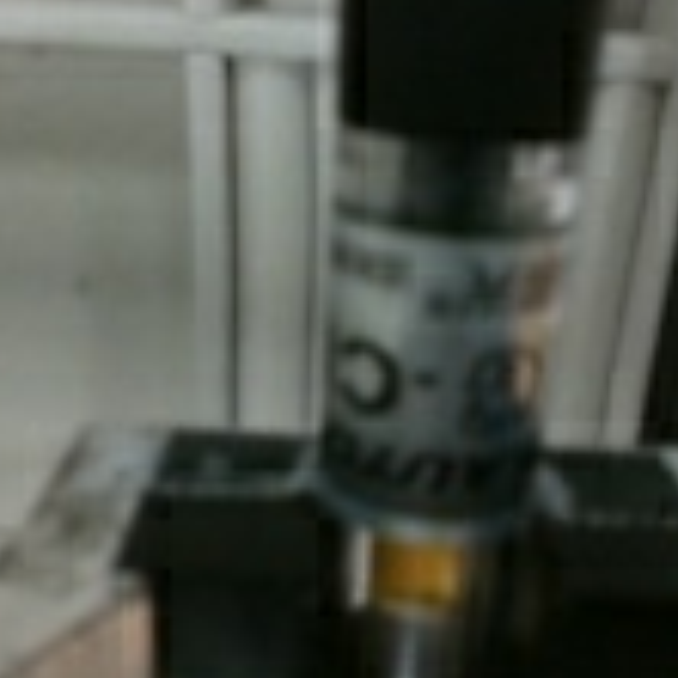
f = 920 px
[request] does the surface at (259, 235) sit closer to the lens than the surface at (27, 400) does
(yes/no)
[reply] yes
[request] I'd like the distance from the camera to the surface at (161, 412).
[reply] 14.3 centimetres
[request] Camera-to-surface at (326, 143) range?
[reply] 11.3 centimetres
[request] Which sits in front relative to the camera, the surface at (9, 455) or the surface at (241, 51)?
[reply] the surface at (241, 51)
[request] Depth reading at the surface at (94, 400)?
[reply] 14.3 centimetres
